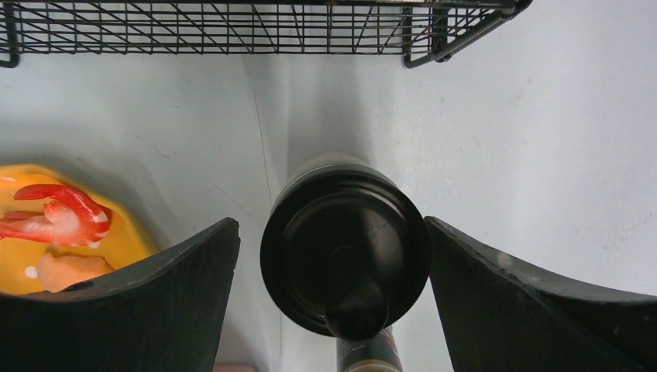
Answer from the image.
> What distance is the black-lidded jar @ 345,251 from the camera at?
about 0.110 meters
> What's the left-right separation from the fingertips to the black-lidded jar @ 345,251?
0.005 meters to the right
